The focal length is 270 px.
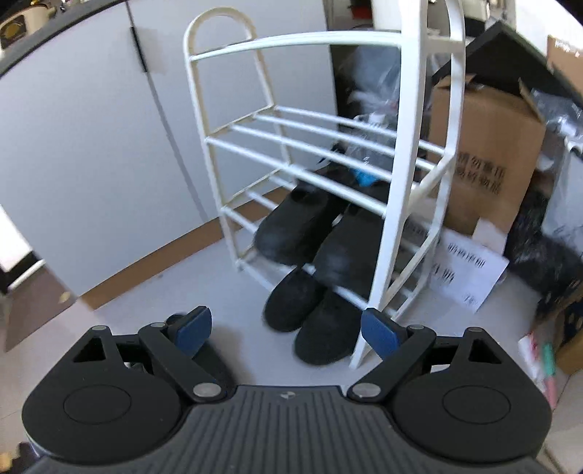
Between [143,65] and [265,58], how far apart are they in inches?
10.62

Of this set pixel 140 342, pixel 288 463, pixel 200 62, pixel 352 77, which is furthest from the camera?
pixel 352 77

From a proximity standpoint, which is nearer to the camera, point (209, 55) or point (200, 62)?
point (209, 55)

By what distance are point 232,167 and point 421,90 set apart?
1.776ft

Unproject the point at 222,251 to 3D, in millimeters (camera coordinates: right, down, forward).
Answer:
(-191, 8, 728)

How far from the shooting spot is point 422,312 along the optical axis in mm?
530

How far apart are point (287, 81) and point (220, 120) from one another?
0.189 m

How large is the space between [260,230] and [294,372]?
0.284 m

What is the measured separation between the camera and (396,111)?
0.625m

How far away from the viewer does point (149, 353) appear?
6.9 centimetres

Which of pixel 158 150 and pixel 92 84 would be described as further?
pixel 158 150

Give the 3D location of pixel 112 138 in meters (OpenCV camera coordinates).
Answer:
(-0.368, -0.225, 0.434)

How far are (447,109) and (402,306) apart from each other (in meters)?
0.422

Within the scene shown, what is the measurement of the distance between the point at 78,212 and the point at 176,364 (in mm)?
619

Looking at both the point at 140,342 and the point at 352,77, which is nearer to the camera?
the point at 140,342

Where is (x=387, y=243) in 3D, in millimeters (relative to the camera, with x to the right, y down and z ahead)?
(96, -4, 259)

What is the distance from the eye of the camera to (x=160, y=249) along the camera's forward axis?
66.2 cm

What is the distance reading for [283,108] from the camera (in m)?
0.491

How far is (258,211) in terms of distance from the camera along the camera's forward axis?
76.6cm

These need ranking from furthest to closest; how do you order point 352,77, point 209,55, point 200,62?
point 352,77 → point 200,62 → point 209,55

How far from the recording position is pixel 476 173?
0.474m

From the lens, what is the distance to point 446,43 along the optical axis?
0.523ft

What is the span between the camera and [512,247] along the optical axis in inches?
19.73
